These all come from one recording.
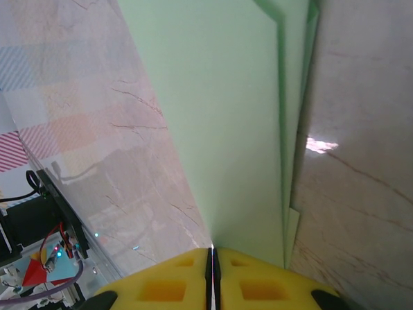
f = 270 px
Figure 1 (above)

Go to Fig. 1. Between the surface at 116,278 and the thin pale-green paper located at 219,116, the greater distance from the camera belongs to the surface at 116,278.
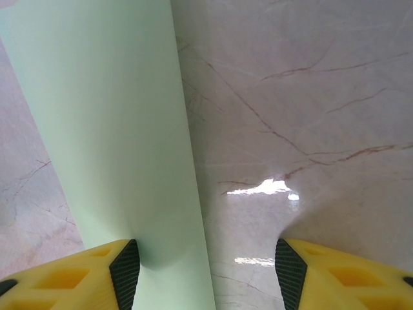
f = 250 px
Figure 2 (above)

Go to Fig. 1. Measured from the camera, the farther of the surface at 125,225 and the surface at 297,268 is the surface at 125,225.
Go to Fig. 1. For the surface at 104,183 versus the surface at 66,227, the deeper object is the surface at 66,227.
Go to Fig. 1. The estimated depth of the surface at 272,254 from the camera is 0.073 metres.
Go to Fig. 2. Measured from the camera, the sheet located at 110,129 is 0.100 metres away.
